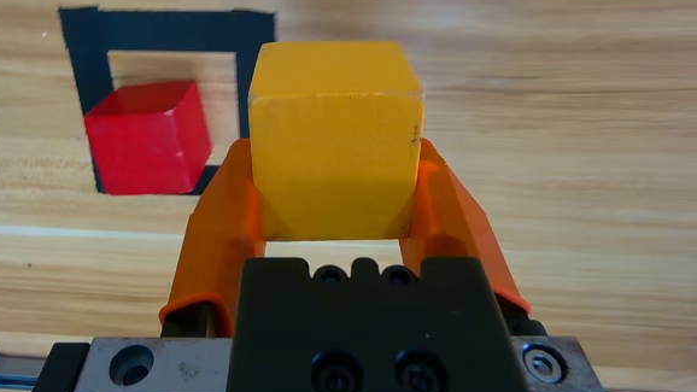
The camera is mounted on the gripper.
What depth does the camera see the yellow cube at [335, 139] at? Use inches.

around 4 in

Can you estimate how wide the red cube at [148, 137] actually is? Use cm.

around 5 cm

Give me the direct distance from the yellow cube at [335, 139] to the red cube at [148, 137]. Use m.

around 0.12 m

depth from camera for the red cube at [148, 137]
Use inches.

around 8 in

